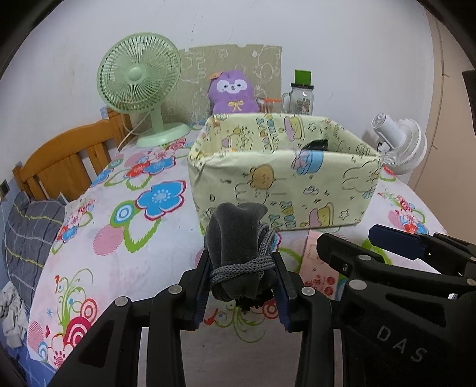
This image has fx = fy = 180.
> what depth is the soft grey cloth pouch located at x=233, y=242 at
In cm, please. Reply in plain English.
The distance from the camera to the soft grey cloth pouch located at x=233, y=242 is 8.9 cm.
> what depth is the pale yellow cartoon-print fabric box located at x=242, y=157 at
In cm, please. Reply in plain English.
The distance from the camera to the pale yellow cartoon-print fabric box located at x=242, y=157 is 14.0 cm.
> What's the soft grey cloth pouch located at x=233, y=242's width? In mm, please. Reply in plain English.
The width of the soft grey cloth pouch located at x=233, y=242 is 32 mm.
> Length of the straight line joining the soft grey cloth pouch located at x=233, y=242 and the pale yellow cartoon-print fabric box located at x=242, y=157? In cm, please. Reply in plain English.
Measured in 3D, the distance from the soft grey cloth pouch located at x=233, y=242 to the pale yellow cartoon-print fabric box located at x=242, y=157 is 7.6 cm.
